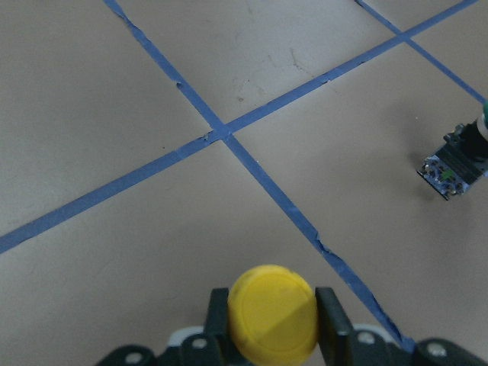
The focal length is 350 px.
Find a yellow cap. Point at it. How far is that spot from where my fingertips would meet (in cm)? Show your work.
Where the fingertips would meet: pixel (271, 310), depth ≈ 16.0 cm
Yellow cap: pixel (273, 324), depth ≈ 12.9 cm
Forward = object depth - fingertip depth = 12.9 - 16.0 = -3.1 cm
Right of the fingertips ≈ -0.2 cm
Down from the fingertips ≈ -0.6 cm
Distance = √(forward² + right² + down²) = √((-3.1)² + (-0.2)² + (-0.6)²) = 3.2 cm
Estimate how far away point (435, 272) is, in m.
0.240
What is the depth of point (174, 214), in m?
0.234
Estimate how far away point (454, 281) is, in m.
0.239
